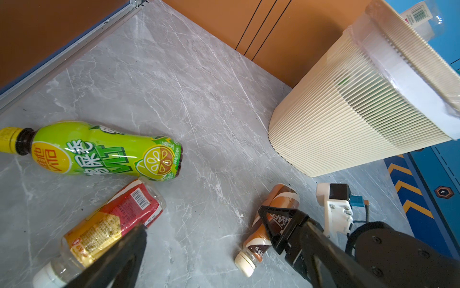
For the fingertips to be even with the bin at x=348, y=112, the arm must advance 21 cm.
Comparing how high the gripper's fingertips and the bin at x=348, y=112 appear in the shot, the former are lower.
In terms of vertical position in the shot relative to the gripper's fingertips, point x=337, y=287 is further down.
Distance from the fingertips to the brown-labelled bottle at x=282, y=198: 24 cm.
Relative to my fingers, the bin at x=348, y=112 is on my right.
